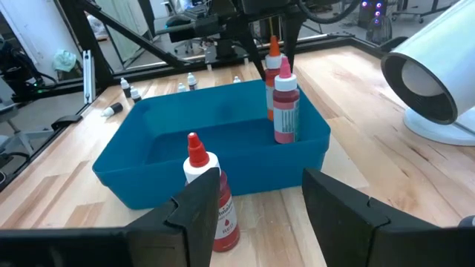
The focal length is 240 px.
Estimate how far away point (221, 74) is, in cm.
65.7
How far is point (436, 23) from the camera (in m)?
0.263
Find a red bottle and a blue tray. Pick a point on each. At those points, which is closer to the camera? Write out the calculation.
Red bottle: pixel (286, 96), depth ≈ 30.6 cm
Blue tray: pixel (221, 111), depth ≈ 41.1 cm
Depths: 30.6 < 41.1
Answer: red bottle
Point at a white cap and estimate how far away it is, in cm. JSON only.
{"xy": [124, 84], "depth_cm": 57.0}
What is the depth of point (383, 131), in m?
0.341
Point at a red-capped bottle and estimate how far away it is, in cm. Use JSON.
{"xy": [202, 160], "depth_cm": 16.6}
